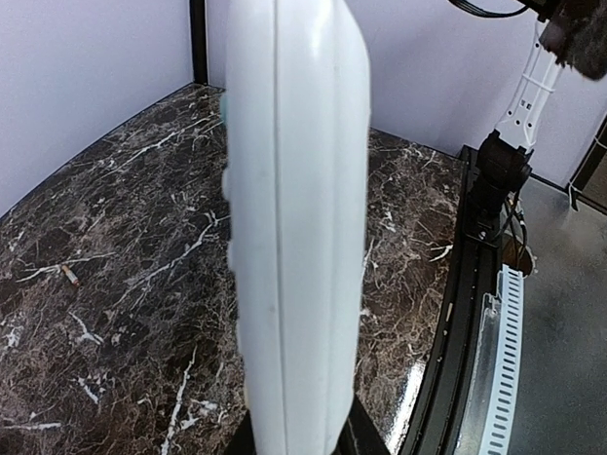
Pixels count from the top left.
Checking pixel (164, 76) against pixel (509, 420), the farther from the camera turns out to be pixel (164, 76).
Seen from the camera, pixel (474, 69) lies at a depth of 582 millimetres.
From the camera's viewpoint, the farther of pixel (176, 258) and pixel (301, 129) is pixel (176, 258).
